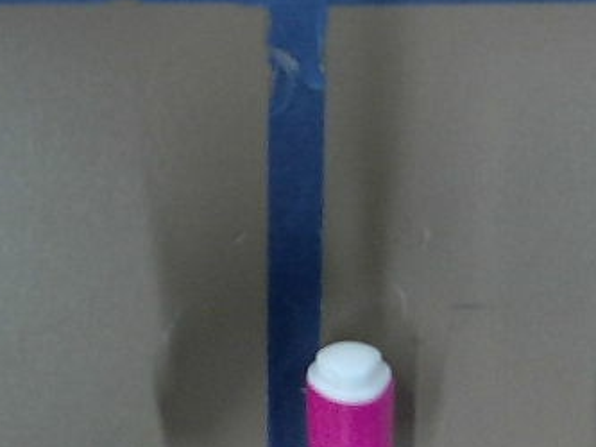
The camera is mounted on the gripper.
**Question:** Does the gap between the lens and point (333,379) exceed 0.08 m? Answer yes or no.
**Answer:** Yes.

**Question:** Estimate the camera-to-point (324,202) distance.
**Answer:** 0.148 m.

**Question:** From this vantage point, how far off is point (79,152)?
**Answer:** 0.142 m.

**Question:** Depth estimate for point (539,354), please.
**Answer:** 0.162 m.

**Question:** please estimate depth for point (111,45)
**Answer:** 0.136 m.

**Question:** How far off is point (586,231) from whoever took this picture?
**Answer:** 0.153 m.

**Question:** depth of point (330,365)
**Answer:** 0.153 m.

